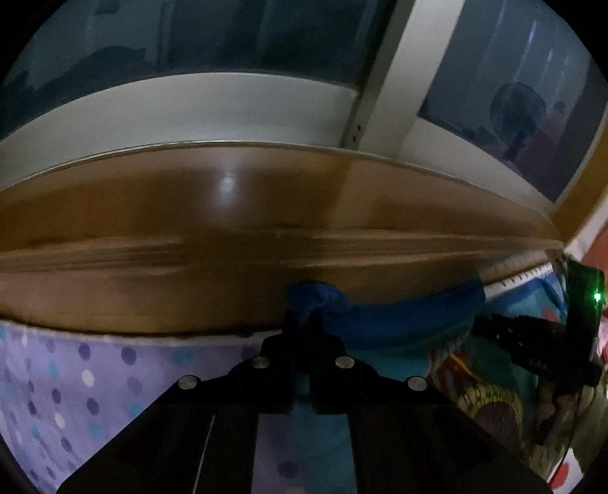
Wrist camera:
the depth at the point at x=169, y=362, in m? Around 0.115m
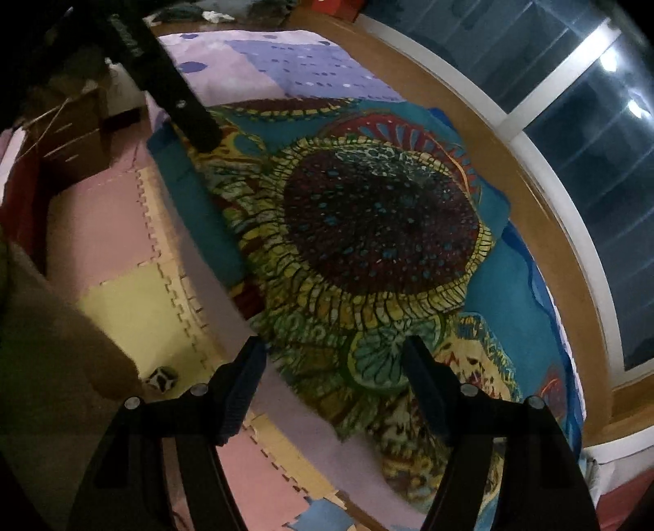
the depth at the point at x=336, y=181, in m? Around 0.209m
